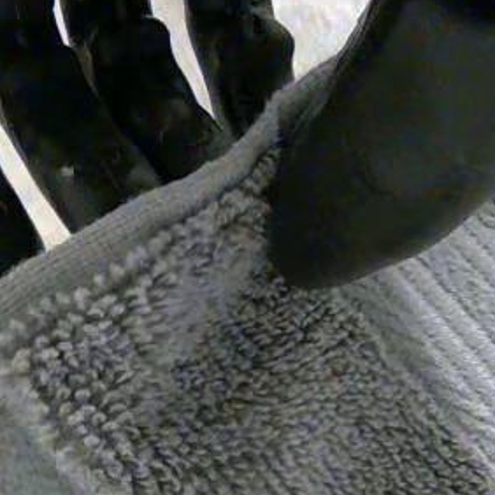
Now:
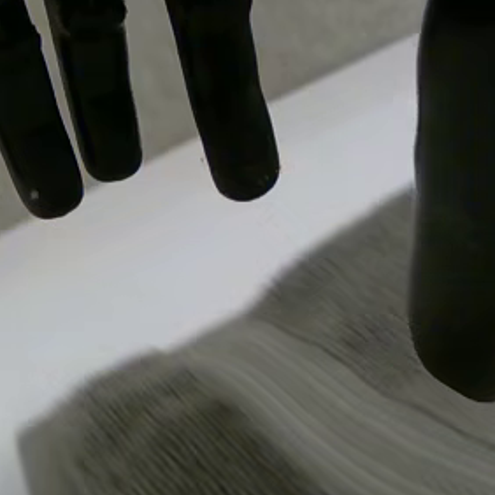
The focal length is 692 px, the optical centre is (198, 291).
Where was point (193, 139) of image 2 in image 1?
hidden
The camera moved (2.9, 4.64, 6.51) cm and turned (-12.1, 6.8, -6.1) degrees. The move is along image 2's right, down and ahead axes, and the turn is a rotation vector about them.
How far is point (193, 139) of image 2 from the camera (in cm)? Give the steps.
Match in image 1: hidden, so can't triangulate
Depth by eye ≈ 65.7 cm
